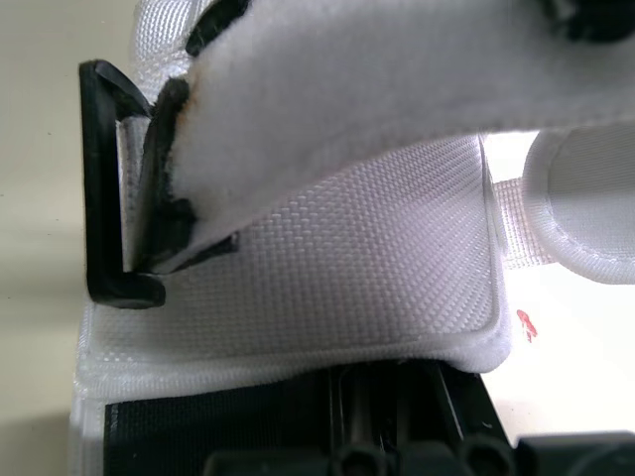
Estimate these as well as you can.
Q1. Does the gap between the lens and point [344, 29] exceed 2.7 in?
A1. no

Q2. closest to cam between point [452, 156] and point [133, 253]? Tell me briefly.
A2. Point [133, 253] is nearer.

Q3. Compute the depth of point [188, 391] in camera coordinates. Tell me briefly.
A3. I'd estimate 2.9 in.

